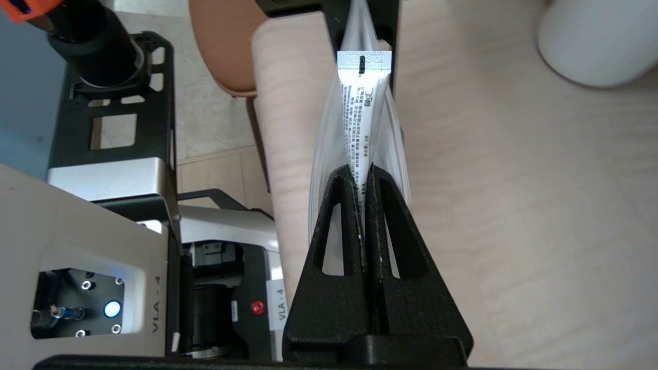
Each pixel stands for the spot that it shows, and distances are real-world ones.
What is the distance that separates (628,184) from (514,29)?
0.166 metres

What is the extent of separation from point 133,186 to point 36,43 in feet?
2.264

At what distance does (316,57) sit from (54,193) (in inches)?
9.11

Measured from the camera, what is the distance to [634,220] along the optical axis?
23.5 centimetres

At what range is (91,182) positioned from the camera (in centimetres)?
42.0

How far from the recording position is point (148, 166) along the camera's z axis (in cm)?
43.3

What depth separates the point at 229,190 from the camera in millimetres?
1123

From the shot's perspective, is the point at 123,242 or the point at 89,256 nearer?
the point at 89,256

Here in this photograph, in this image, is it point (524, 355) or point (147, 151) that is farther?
point (147, 151)

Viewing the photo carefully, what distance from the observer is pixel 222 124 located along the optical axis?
123.8cm

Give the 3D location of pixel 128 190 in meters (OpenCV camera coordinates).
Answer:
(-0.259, 0.007, 0.419)

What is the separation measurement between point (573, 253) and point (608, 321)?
4.4 centimetres

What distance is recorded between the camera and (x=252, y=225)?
795 millimetres

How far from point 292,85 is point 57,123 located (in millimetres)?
389

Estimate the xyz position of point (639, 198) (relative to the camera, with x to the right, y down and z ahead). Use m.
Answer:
(0.226, 0.009, 0.242)

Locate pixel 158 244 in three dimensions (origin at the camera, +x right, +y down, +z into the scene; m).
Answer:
(-0.207, 0.070, 0.392)

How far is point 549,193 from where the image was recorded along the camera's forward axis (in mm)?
246

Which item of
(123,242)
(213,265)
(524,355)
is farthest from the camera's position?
(213,265)

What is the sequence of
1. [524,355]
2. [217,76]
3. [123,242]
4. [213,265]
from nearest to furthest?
[524,355], [123,242], [217,76], [213,265]

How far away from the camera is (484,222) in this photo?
0.238m

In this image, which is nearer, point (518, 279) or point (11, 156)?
point (518, 279)

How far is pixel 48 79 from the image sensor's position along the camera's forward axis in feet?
2.726

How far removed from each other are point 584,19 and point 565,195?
0.135m
